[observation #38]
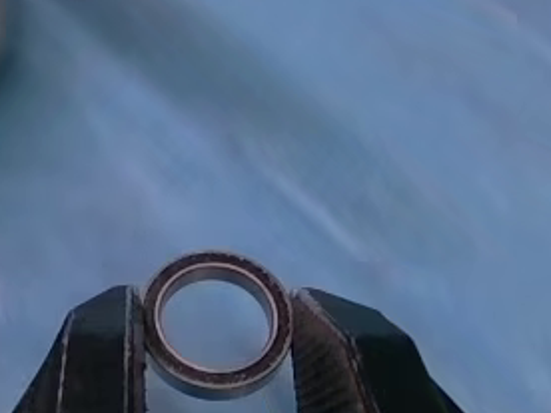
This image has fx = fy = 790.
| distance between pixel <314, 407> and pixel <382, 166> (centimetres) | 7.8 |
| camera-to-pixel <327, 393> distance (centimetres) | 8.4 |
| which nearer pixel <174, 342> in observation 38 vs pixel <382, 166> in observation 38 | pixel <174, 342> in observation 38 |
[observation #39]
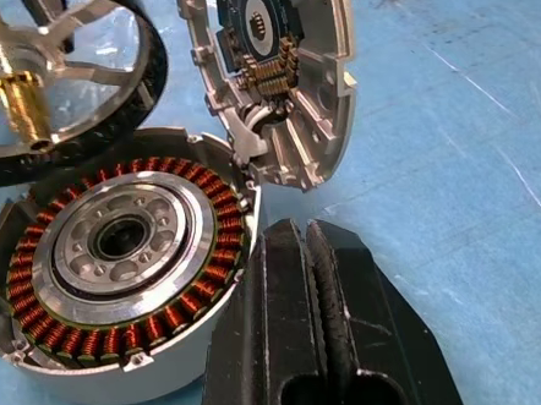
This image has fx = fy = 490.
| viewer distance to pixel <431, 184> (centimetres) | 19.2 |
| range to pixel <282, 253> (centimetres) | 8.1 |
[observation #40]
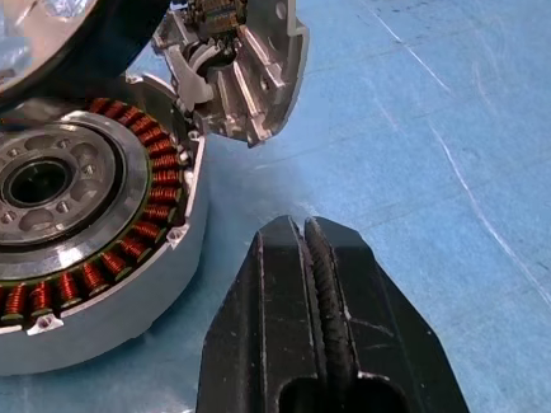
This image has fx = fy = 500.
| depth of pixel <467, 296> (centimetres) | 15.3 |
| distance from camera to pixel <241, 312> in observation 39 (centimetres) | 7.2 |
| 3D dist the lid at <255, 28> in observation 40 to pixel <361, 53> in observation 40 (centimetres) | 13.3 |
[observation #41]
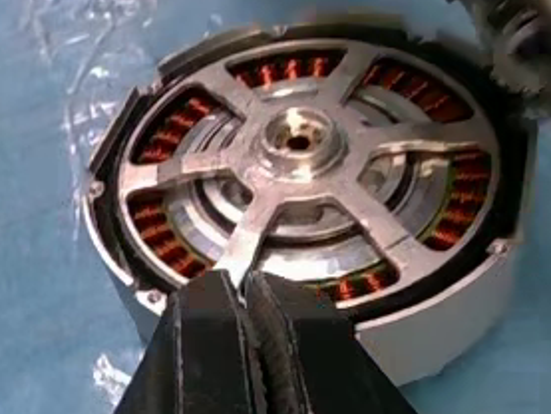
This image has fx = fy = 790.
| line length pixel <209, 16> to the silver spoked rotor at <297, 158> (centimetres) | 11.9 |
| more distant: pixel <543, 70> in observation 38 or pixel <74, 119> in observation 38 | pixel <543, 70> in observation 38 |
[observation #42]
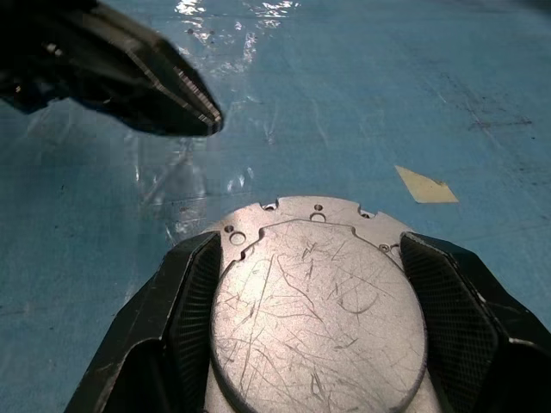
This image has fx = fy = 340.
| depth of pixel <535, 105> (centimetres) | 26.3 |
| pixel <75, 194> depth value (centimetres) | 16.5 |
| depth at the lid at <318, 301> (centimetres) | 8.5 |
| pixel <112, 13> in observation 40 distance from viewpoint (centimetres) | 8.1 |
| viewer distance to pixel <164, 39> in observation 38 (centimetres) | 17.4 |
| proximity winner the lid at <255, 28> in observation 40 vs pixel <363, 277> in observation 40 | pixel <363, 277> in observation 40 |
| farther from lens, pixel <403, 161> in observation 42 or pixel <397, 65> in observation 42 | pixel <397, 65> in observation 42 |
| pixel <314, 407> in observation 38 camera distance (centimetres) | 8.9 |
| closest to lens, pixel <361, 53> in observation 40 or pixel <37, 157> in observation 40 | pixel <37, 157> in observation 40 |
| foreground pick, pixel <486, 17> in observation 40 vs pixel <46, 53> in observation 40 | pixel <46, 53> in observation 40 |
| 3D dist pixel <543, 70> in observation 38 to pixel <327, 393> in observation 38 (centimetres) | 12.0 |
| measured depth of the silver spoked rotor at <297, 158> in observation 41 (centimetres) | 16.1 |
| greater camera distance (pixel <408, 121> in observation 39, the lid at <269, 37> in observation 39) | pixel <408, 121> in observation 39 |
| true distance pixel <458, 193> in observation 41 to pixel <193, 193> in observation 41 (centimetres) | 5.2 |
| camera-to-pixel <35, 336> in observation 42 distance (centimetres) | 12.3 |
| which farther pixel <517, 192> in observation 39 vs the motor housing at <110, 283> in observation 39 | pixel <517, 192> in observation 39 |
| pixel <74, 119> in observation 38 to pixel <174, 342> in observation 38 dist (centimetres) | 5.9 |
